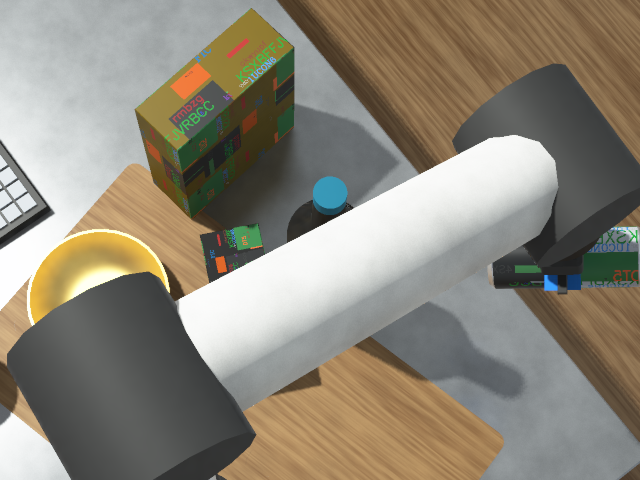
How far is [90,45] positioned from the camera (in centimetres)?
158.4

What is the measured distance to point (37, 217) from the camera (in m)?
1.510

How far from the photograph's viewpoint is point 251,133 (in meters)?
1.459

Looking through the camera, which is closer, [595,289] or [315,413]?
[315,413]

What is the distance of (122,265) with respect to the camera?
1494 mm

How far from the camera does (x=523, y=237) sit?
37.47 inches

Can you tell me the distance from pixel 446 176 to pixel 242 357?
21.2 cm

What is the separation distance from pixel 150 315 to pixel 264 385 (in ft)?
0.281

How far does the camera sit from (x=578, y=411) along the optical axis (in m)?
1.462

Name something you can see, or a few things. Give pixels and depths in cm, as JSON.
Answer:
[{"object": "box", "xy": [219, 113], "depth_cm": 134.3}]

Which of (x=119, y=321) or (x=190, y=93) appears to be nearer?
(x=119, y=321)

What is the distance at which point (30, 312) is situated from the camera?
144.7 centimetres

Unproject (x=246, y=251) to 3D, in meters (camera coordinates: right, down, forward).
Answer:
(-0.076, 0.012, 1.435)

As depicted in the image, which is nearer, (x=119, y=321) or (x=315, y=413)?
(x=119, y=321)

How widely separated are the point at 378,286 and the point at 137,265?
0.670 meters

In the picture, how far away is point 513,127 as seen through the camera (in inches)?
38.25

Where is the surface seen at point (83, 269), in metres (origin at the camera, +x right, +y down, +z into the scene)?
(-0.254, 0.032, 1.493)

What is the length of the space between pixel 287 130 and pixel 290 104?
0.209 ft
